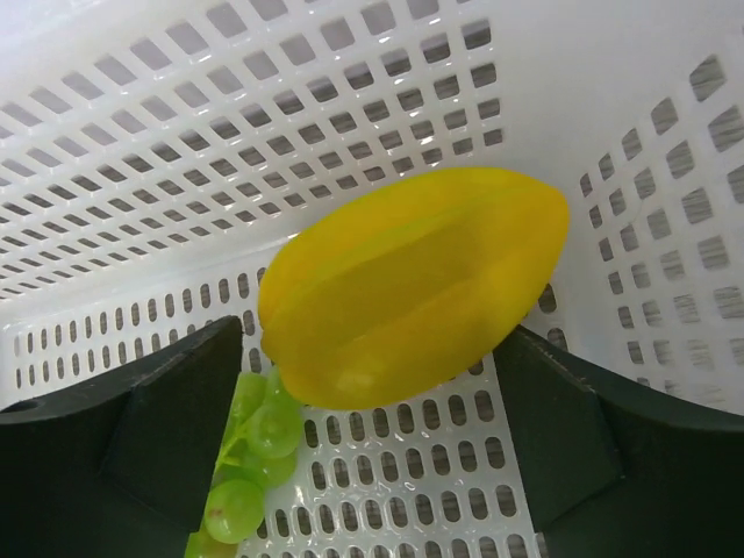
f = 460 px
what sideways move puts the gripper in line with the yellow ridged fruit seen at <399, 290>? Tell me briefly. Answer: Roughly 10 mm to the right for the yellow ridged fruit seen at <399, 290>.
